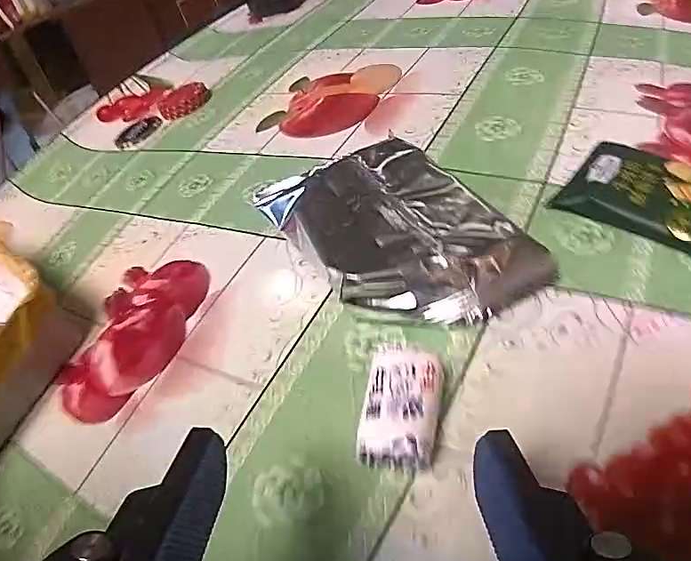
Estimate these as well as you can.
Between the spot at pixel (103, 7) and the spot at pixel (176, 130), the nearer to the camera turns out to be the spot at pixel (176, 130).
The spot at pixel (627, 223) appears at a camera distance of 183 millimetres.
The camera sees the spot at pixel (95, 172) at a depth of 343 millimetres.
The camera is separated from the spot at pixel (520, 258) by 175 millimetres.
